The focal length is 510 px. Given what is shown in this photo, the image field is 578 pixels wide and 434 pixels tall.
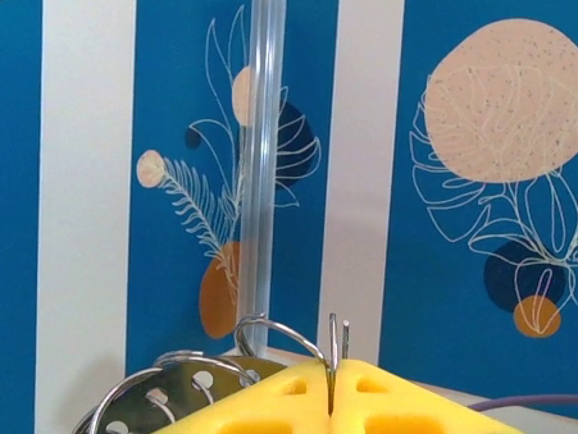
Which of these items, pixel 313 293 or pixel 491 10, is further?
pixel 313 293

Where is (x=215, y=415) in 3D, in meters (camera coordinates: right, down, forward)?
(-0.010, 0.028, 0.073)

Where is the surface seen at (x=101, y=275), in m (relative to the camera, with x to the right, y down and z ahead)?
(-0.224, 0.070, 0.626)

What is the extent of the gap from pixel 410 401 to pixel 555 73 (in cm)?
71.8

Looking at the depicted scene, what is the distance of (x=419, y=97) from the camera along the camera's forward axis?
754 mm

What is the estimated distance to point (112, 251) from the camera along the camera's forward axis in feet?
2.084

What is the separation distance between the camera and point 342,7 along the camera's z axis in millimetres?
805

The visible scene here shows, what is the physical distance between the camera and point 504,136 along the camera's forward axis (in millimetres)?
698

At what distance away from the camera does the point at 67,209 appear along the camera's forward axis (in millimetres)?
575

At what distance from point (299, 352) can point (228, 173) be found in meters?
0.331

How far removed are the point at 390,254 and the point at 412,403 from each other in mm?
733

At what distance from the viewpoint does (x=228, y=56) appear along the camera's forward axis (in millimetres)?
796

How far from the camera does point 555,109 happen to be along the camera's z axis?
663 millimetres

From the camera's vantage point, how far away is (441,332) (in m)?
0.757

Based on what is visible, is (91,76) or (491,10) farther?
(491,10)

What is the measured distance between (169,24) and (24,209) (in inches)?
12.22

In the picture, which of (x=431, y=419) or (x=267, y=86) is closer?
(x=431, y=419)

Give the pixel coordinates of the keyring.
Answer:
(103, 407)
